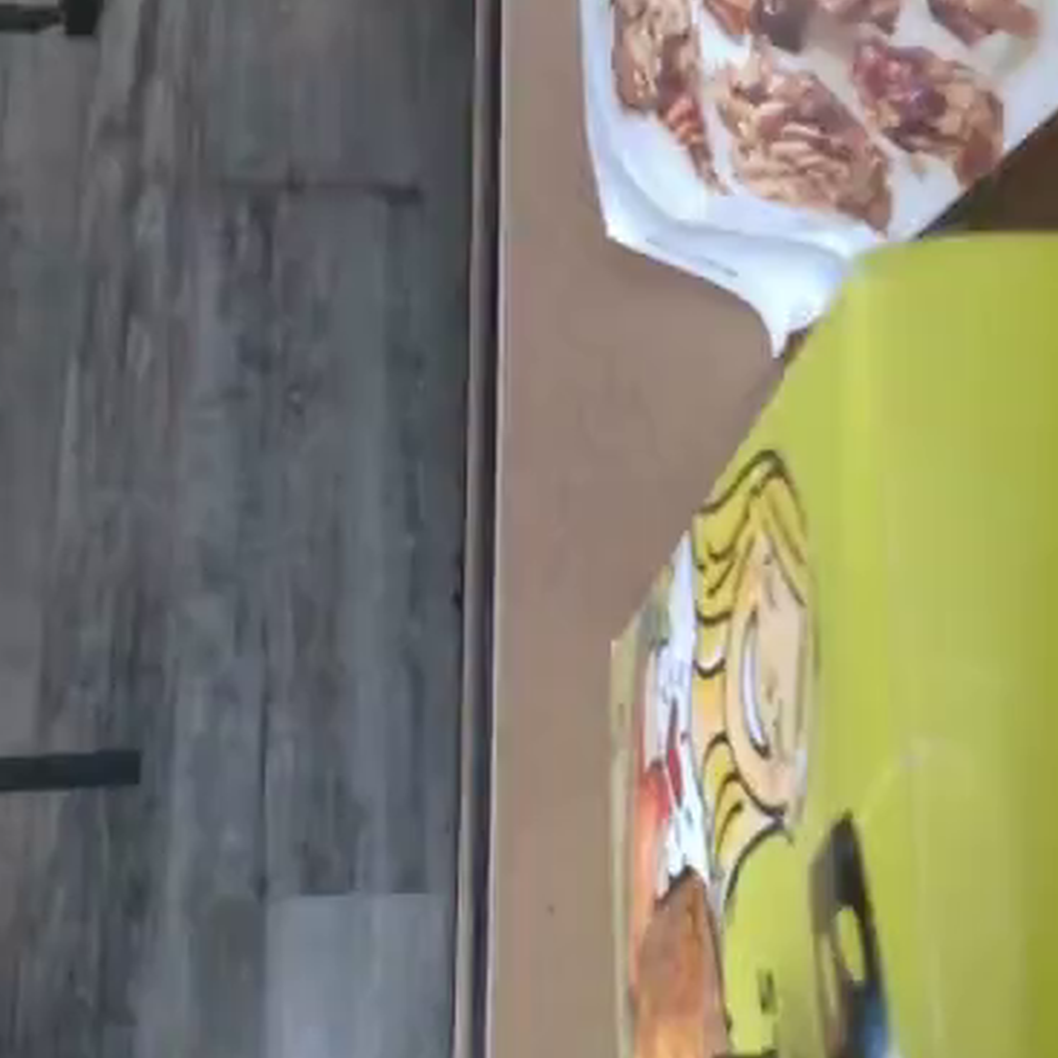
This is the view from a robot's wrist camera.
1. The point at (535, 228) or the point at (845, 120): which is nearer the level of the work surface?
point at (535, 228)
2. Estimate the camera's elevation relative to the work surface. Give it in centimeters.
26.5
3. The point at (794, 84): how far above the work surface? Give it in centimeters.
6.7
